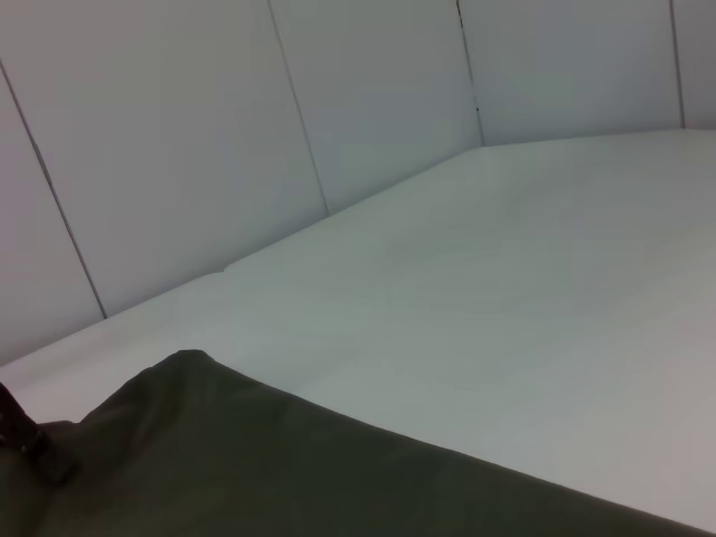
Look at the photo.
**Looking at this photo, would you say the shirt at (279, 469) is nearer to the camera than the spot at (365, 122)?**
Yep

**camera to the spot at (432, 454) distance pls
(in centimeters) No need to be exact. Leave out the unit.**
41

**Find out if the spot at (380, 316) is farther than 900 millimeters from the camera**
Nope

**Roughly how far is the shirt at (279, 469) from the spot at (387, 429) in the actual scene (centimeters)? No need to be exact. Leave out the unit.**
8

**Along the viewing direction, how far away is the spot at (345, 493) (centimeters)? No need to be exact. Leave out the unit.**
39

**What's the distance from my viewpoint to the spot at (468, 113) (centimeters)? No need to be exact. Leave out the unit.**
130

